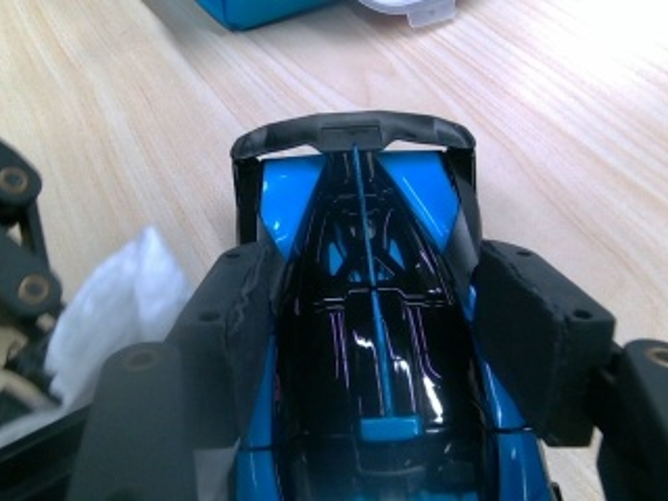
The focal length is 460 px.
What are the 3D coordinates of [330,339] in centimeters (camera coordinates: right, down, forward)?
(-0.1, 1.6, 8.1)

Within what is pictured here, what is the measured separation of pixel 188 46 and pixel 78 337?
0.542ft

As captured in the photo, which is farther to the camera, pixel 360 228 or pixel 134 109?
pixel 134 109

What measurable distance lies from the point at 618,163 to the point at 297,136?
124mm

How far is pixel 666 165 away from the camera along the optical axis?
0.17 meters

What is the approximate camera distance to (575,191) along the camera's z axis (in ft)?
0.52

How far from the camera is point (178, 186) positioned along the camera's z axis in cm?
16.2

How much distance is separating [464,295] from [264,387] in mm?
43

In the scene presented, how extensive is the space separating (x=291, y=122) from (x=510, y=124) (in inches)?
3.94

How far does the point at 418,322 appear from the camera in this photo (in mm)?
83

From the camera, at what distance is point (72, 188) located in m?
0.16

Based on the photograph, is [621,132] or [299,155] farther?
[621,132]

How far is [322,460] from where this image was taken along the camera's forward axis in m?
0.07

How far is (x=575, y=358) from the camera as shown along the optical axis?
0.07 metres

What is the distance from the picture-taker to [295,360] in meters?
0.08

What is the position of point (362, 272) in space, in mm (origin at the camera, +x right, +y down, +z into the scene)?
(5, 4, 89)
